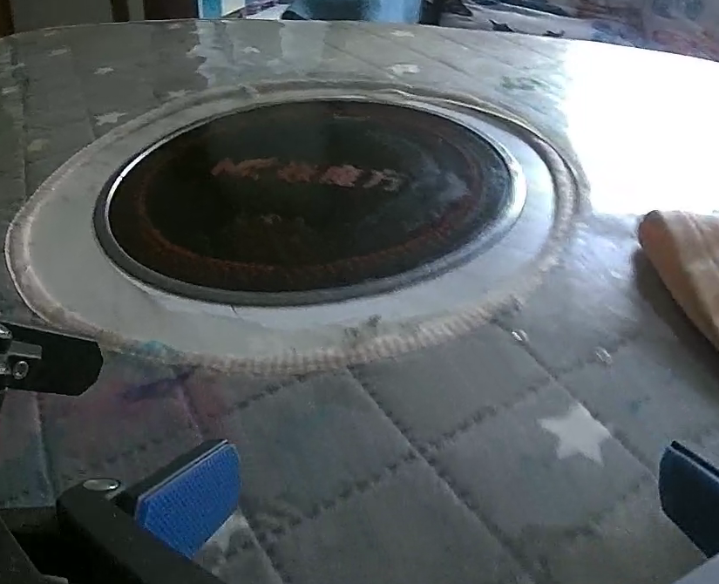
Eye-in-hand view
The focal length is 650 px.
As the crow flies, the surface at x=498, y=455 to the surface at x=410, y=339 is 6.1 centimeters.
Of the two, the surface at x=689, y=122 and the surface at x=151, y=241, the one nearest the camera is the surface at x=151, y=241.
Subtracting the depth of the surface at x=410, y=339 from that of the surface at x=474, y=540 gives -6.9 centimeters.
